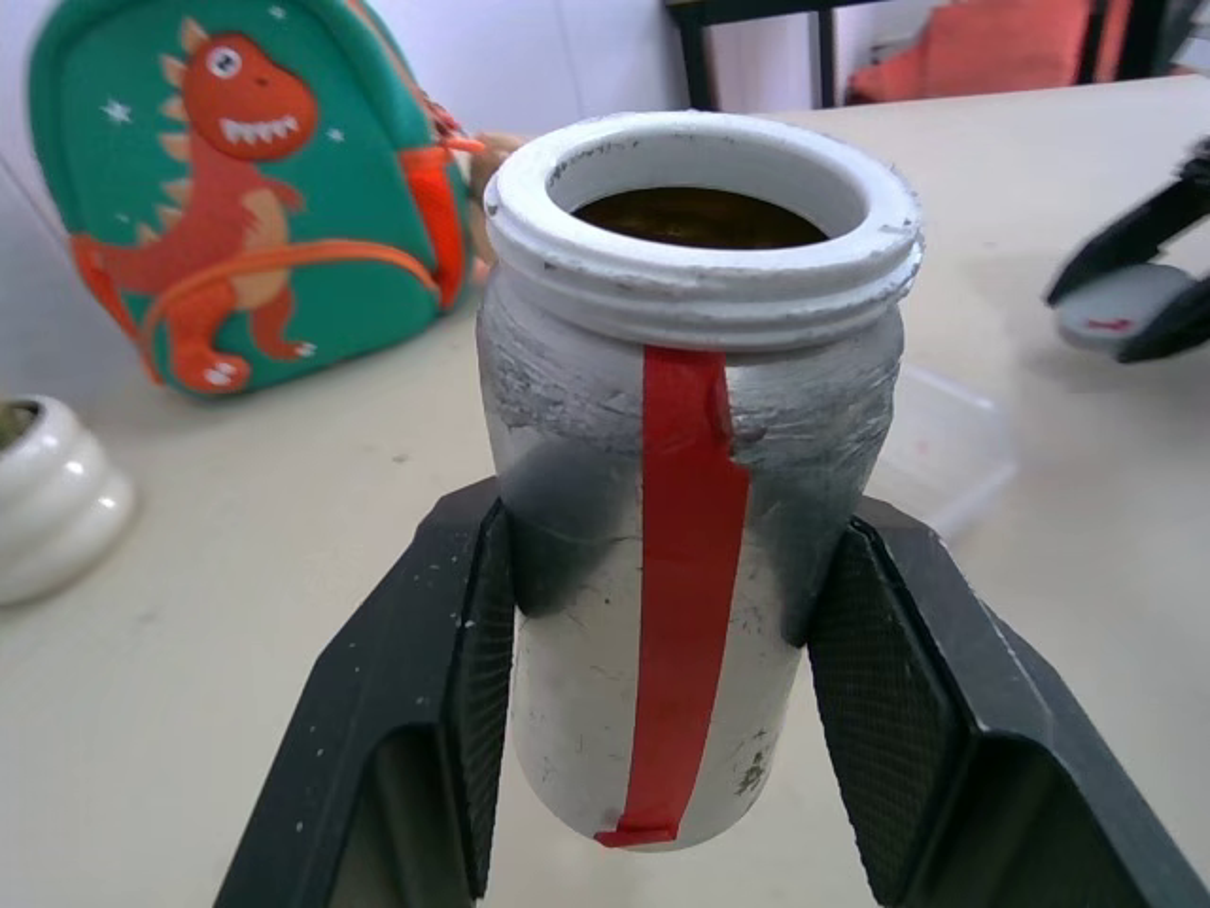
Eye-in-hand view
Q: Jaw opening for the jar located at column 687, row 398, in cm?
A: 3.7 centimeters
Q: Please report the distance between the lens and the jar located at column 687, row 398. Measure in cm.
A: 6.3 centimeters
